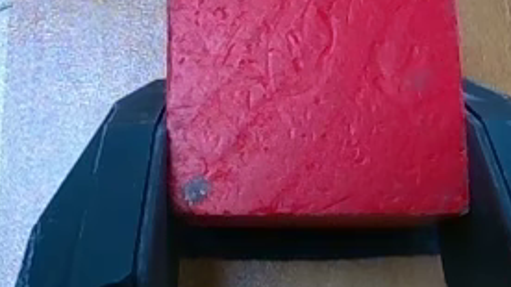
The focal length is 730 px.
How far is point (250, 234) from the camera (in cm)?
13.5
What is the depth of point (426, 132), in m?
0.10
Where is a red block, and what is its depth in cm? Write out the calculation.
Position in the image: (315, 76)
Edges: (167, 81), (461, 77)
Size in pixels = sqrt((461 - 167)^2 + (81 - 77)^2) = 294 px
Physical size ≈ 4.2 cm
Depth = focal length * physical size / size in pixels = 730 * 4.2 / 294 = 10.4 cm
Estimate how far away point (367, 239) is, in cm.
13.4
